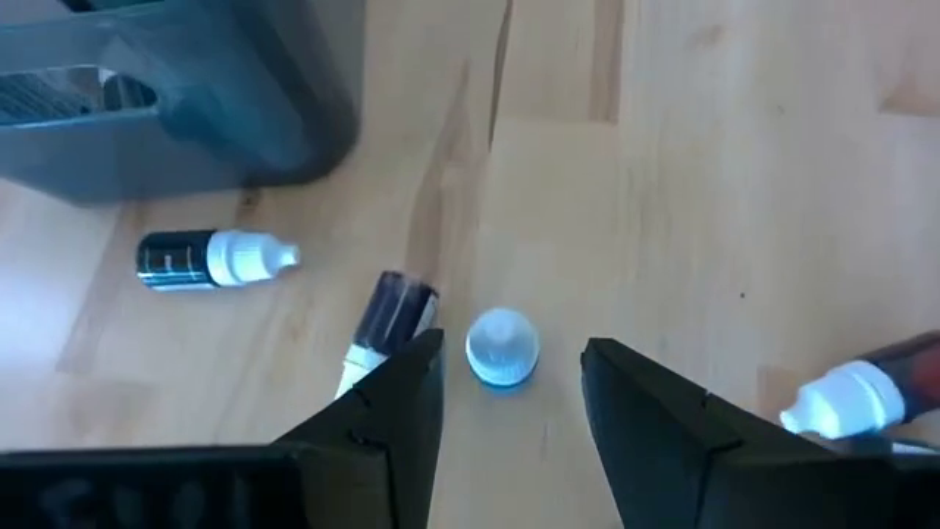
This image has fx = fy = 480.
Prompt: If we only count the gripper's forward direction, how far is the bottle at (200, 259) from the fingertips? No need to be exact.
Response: roughly 34 mm

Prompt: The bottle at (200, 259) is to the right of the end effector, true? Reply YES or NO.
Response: NO

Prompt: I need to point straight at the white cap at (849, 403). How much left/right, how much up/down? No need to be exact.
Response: right: 77 mm, down: 11 mm

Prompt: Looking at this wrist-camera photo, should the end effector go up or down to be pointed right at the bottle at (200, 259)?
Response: up

